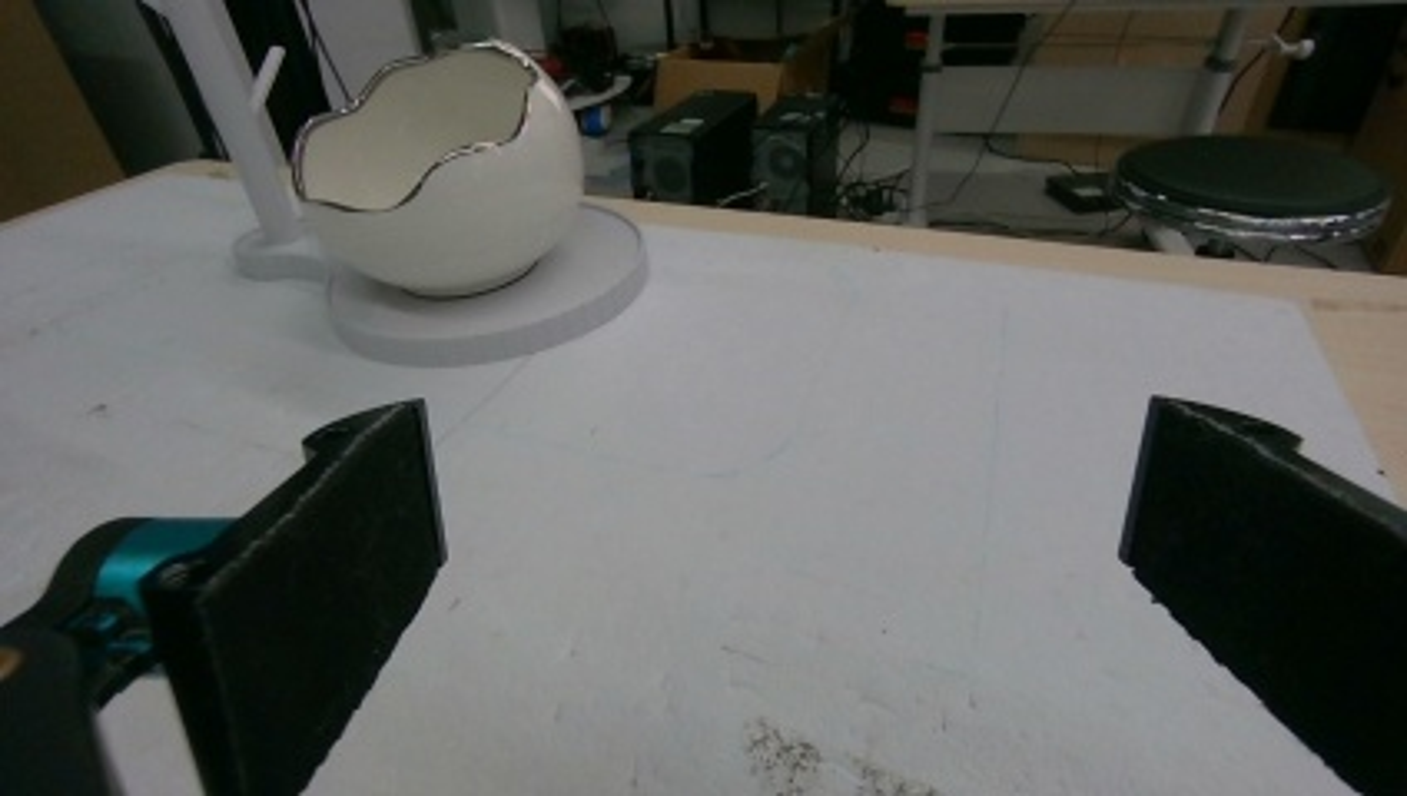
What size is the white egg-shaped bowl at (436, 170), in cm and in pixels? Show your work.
Actual size: about 12.2 cm
Edge pixels: (304, 207), (579, 144)
Apparent size = sqrt((579 - 304)^2 + (207 - 144)^2) = 282 px
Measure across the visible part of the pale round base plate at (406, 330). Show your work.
Actual size: about 15.3 cm
Edge pixels: (339, 332), (645, 259)
Apparent size = sqrt((645 - 339)^2 + (332 - 259)^2) = 315 px
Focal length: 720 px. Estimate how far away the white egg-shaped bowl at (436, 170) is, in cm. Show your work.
Depth = focal length * actual size / apparent size = 720 * 12.2 / 282 = 31.1 cm
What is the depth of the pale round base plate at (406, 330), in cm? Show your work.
Depth = focal length * actual size / apparent size = 720 * 15.3 / 315 = 35.0 cm
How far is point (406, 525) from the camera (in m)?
0.083
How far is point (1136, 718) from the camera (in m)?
0.180
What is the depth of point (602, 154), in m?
2.691
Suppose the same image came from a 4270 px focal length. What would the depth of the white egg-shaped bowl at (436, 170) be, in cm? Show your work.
Depth = focal length * actual size / apparent size = 4270 * 12.2 / 282 = 184.7 cm
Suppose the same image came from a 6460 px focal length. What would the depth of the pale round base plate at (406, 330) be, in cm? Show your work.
Depth = focal length * actual size / apparent size = 6460 * 15.3 / 315 = 313.8 cm
